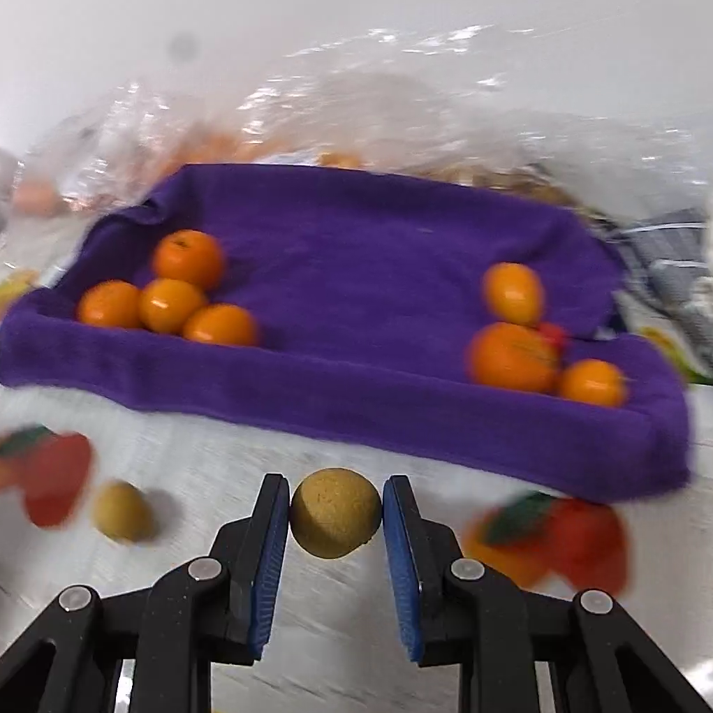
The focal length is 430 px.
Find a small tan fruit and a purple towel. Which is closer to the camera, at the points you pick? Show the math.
Small tan fruit: pixel (336, 507), depth ≈ 10.6 cm
Purple towel: pixel (355, 270), depth ≈ 26.8 cm
Comparison: 10.6 < 26.8
Closer: small tan fruit
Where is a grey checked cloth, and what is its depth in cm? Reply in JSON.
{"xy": [662, 251], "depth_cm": 25.6}
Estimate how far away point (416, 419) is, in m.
0.17
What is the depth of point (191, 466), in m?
0.18
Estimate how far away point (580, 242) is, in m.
0.26
